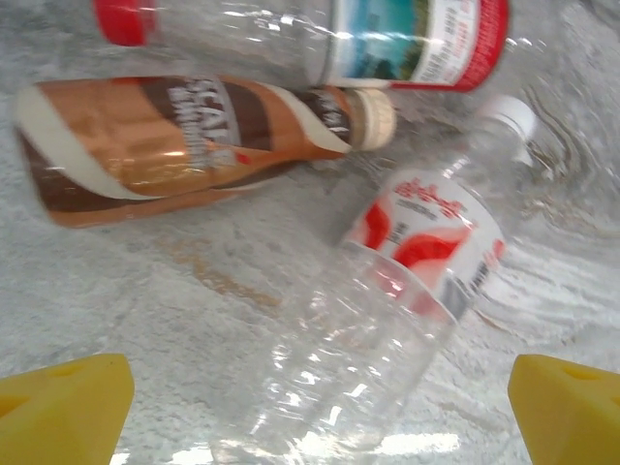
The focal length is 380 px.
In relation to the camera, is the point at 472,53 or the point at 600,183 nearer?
the point at 472,53

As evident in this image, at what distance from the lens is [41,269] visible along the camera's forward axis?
0.18m

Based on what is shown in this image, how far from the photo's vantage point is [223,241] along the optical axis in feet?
0.66

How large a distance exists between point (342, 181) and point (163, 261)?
0.11 metres

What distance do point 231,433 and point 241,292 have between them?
0.07 m

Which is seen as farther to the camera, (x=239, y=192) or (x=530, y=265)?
(x=530, y=265)

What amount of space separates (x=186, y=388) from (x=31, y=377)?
0.409 feet

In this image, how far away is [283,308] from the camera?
0.20 m

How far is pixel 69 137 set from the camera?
0.13 metres

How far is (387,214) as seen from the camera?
174 millimetres

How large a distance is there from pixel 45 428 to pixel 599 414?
9.6cm

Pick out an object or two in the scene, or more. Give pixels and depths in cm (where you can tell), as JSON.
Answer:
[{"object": "red-capped bottle", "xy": [387, 39], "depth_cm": 17.5}, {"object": "brown bottle", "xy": [184, 136], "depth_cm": 14.5}, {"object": "clear bottle", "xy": [387, 310]}]

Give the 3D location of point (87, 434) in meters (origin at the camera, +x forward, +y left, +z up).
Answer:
(0.078, 0.047, -0.042)

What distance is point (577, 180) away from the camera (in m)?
0.26

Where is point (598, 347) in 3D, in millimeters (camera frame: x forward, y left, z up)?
(249, -188, -76)

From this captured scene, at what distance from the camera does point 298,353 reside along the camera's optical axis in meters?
0.20

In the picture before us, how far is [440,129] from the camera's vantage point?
23.8 centimetres

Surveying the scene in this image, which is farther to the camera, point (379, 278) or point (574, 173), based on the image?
point (574, 173)
